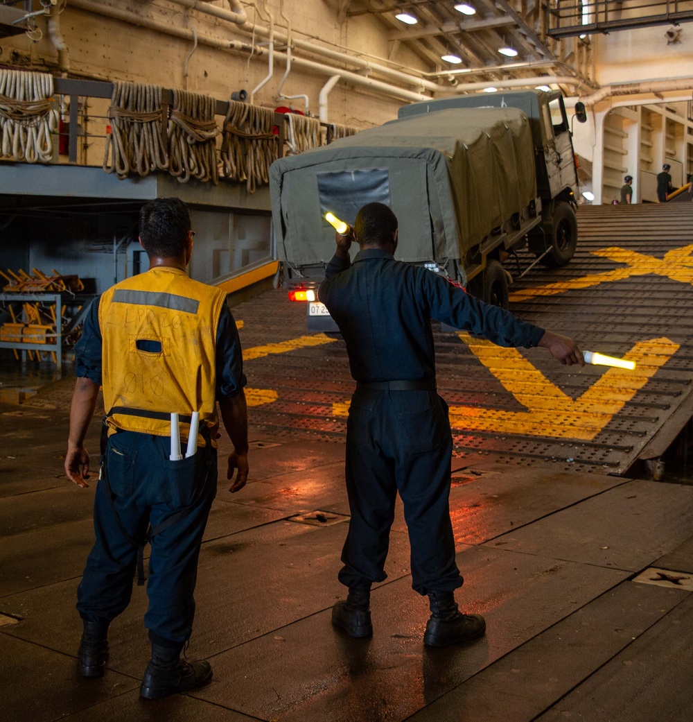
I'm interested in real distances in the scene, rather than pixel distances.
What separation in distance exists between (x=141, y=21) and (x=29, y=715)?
1677cm

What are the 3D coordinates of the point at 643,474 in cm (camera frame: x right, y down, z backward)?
(240, 92, -693)

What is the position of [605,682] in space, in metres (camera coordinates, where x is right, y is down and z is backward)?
(0.97, 1.20, -3.20)

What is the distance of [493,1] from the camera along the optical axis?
21.0 m

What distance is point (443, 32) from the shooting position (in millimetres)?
23391

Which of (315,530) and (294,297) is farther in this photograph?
(294,297)

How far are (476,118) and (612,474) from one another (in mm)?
5729

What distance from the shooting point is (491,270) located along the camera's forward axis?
10.3m

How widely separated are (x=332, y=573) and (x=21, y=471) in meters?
3.65

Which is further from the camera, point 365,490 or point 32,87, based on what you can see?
point 32,87

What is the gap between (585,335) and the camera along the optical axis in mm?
9844

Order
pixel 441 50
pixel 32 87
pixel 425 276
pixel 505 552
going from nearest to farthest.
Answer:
pixel 425 276 → pixel 505 552 → pixel 32 87 → pixel 441 50

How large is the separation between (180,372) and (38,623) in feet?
5.05

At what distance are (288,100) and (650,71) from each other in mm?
10617

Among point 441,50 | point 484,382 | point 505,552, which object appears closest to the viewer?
point 505,552

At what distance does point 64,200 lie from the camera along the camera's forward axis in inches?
551

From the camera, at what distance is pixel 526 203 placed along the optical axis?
11266 mm

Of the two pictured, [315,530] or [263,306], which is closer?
[315,530]

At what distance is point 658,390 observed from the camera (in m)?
8.05

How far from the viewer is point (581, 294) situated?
11.5 m

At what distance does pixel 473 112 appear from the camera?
11359mm

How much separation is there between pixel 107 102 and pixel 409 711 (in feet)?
54.7

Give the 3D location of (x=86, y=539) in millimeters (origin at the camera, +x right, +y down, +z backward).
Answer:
(-1585, 1085, -5223)
